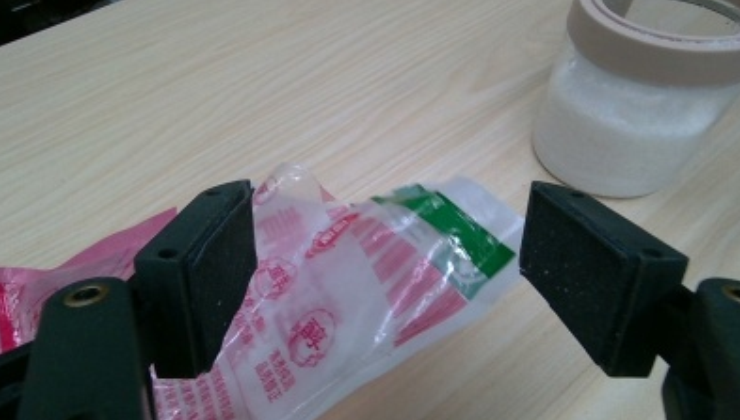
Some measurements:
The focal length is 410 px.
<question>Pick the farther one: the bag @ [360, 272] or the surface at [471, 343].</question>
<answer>The surface at [471, 343]</answer>
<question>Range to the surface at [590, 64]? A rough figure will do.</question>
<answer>0.18 meters</answer>
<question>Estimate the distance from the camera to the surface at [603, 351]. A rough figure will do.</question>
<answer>0.08 meters</answer>
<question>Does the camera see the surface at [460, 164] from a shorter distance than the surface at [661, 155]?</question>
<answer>Nope</answer>
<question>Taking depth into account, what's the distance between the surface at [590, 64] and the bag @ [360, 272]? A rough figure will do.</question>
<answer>0.14 meters</answer>
